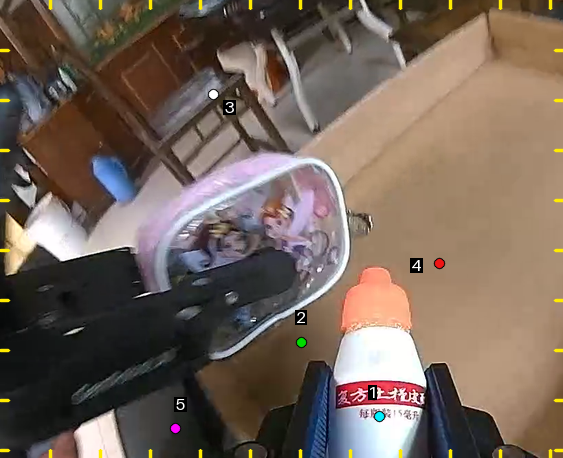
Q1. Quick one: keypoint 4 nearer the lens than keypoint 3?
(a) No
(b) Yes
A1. (b)

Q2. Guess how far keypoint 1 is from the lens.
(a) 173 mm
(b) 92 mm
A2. (b)

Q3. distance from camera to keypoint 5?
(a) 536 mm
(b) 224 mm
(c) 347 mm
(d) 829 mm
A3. (b)

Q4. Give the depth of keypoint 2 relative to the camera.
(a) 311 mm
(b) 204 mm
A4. (b)

